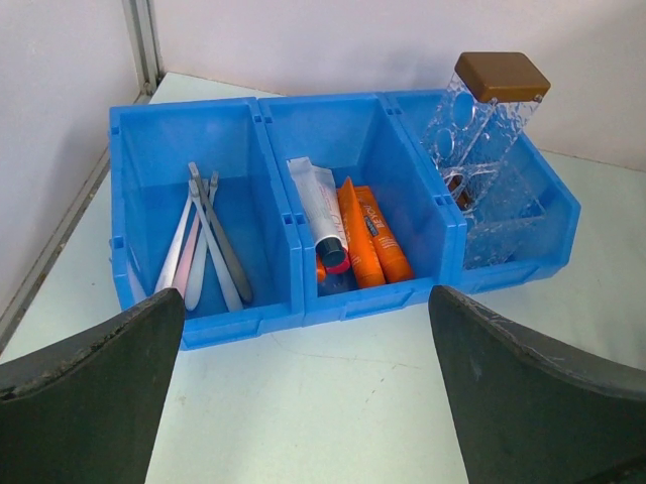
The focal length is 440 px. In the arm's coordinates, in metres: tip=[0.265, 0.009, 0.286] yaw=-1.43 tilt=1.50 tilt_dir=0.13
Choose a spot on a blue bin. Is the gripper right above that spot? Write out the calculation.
Blue bin: at (256, 101)
Going straight down, the gripper lands at: (269, 454)
Offset right in the image ≈ -0.034 m
Offset up in the image ≈ 0.332 m
Image right, in the arm's axes = (cos(yaw), sin(yaw)) = (cos(-1.43), sin(-1.43)) = (0.140, -0.990)
Image up, in the arm's axes = (-sin(yaw), cos(yaw)) = (0.990, 0.140)
Move = offset right × image right + offset up × image up = -0.034 × (0.140, -0.990) + 0.332 × (0.990, 0.140) = (0.324, 0.080) m
New position = tip + move = (0.265, 0.009) + (0.324, 0.080) = (0.589, 0.089) m
Length of the move = √(0.324² + 0.080²) = 0.334 m
Lined up (within 0.02 m)? 0.334 ≥ 0.02, so no
